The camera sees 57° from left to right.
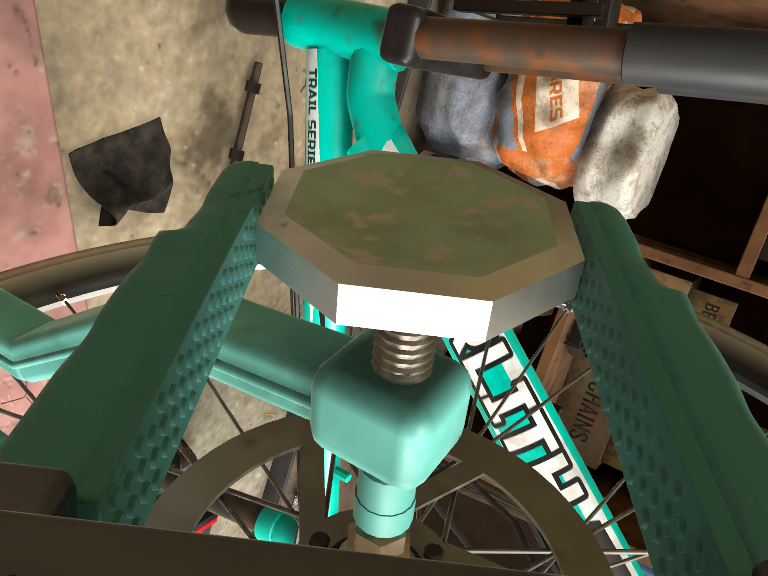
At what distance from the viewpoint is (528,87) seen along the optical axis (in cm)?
93.8

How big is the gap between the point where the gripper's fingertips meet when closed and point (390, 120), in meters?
0.41

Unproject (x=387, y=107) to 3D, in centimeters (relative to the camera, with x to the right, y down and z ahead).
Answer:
(0.3, -14.4, 56.3)

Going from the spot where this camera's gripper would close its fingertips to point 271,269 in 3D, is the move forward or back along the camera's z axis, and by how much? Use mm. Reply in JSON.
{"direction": "back", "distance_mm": 20}

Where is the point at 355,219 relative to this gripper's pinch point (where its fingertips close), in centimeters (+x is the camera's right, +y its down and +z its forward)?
(-1.5, 0.3, -1.5)

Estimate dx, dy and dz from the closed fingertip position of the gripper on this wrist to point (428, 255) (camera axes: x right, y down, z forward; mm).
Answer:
(0, 11, -26)

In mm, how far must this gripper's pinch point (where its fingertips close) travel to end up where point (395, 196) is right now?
8

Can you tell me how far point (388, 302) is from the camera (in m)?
0.13

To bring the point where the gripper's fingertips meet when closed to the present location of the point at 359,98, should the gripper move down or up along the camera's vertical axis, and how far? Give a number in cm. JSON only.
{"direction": "up", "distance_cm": 13.3}

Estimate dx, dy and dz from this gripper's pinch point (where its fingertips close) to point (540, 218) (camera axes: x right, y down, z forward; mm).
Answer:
(26, 2, -10)

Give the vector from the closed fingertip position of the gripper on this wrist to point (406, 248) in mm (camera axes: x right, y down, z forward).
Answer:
(-4, 9, -24)

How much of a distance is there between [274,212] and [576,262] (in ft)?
0.21

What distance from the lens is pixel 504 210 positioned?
0.16 m

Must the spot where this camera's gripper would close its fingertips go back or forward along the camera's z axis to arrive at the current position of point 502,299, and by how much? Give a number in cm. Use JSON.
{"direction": "back", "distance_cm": 3.7}

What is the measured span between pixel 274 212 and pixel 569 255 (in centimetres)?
6.2

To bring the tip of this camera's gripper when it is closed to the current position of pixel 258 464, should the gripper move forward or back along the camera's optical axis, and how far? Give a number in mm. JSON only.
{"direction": "forward", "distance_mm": 96}

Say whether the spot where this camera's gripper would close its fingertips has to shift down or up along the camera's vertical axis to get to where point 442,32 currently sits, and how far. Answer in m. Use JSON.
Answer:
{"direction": "up", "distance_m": 0.150}

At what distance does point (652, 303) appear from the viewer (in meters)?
0.12

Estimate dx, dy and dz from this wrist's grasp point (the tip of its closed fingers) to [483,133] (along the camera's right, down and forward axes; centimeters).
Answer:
(13.6, -20.7, 85.8)

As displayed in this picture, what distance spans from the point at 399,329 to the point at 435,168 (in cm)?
6.0
